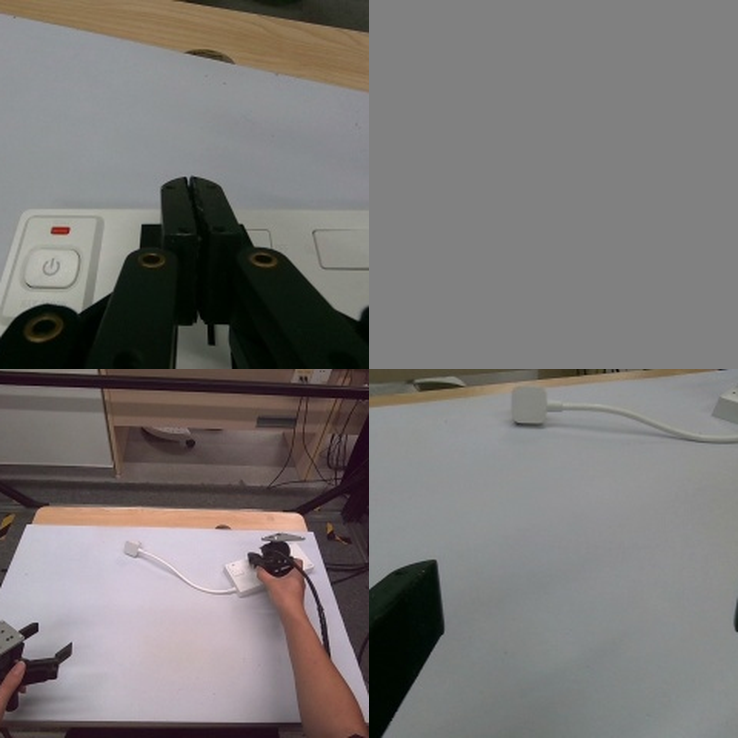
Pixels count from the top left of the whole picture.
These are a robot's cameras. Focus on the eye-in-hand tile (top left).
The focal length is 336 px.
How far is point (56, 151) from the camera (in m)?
0.18
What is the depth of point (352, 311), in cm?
9.6
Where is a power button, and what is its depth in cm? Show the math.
Position in the image: (51, 268)
Opposite edges: (25, 268), (79, 268)
Size in pixels = 79 − 25 = 54 px
Actual size ≈ 1.8 cm
Depth = focal length × actual size / size in pixels = 336 × 1.8 / 54 = 11.2 cm
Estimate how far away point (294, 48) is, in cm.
24.9
